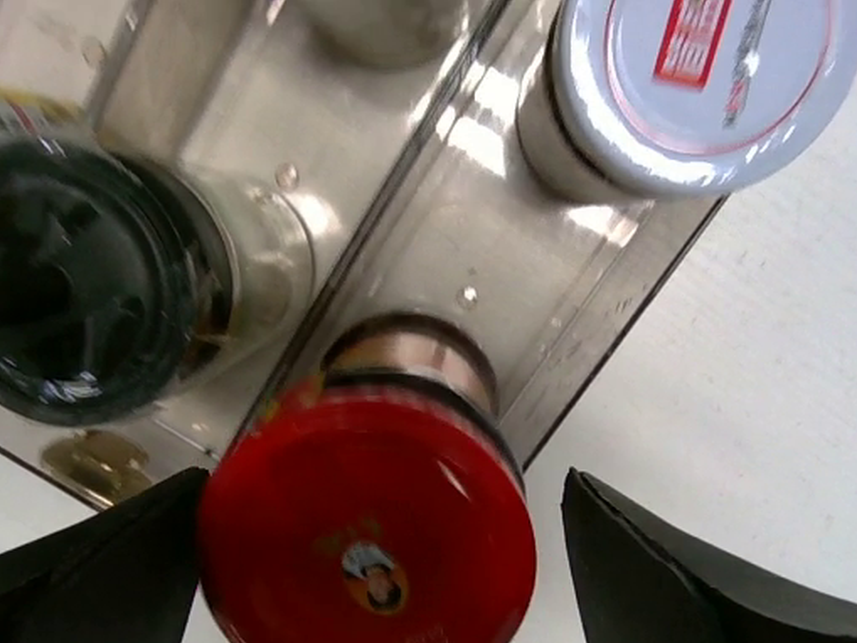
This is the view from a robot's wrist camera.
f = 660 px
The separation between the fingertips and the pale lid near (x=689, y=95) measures 104 mm.
